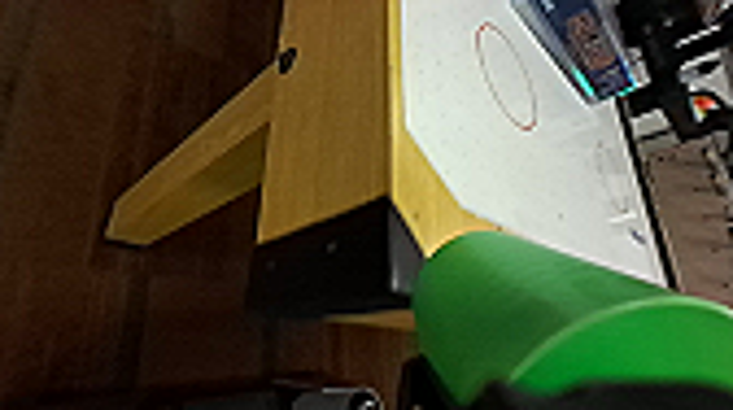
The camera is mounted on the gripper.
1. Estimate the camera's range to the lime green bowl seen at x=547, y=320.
Approx. 92 millimeters.
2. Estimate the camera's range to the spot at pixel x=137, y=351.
Approx. 800 millimeters.
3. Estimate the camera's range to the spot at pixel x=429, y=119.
Approx. 292 millimeters.
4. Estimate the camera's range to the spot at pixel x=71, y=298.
Approx. 755 millimeters.
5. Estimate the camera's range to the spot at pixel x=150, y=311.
Approx. 833 millimeters.
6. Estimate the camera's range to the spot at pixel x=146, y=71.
Approx. 976 millimeters.
